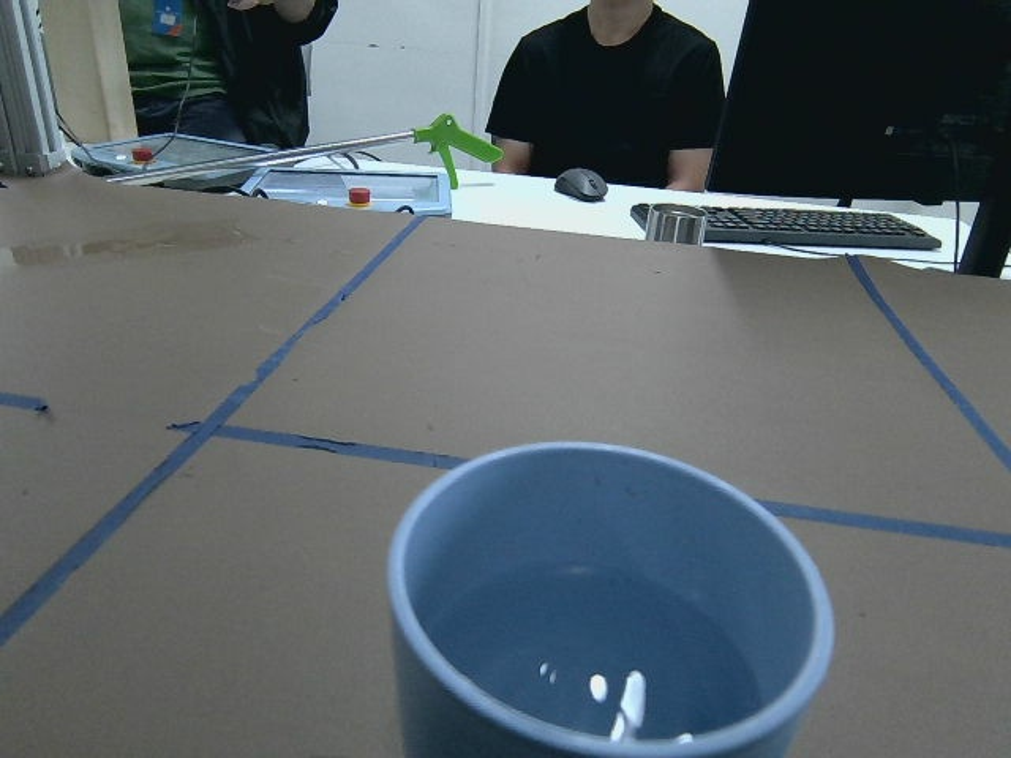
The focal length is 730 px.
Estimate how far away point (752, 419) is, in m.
0.40
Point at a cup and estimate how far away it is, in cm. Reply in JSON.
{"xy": [597, 600], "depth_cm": 17.7}
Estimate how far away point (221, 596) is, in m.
0.26
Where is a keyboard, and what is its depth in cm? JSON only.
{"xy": [729, 225], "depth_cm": 106.9}
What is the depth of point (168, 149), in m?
1.21
